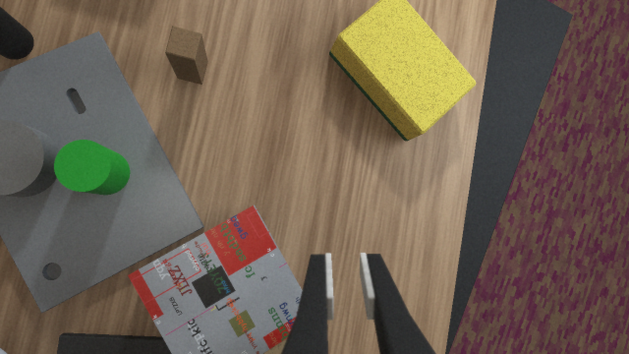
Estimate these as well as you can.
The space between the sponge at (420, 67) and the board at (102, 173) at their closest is 17 centimeters.
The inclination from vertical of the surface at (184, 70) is 0 degrees.
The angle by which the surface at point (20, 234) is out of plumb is 90 degrees.
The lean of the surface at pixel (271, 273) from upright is 90 degrees.
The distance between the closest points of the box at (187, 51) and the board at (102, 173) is 4 centimeters.
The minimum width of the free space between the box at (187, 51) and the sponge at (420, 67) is 11 centimeters.
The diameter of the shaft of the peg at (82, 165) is 4 centimeters.
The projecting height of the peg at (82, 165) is 5 centimeters.
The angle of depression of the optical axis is 79 degrees.
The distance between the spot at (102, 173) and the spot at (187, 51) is 10 centimeters.
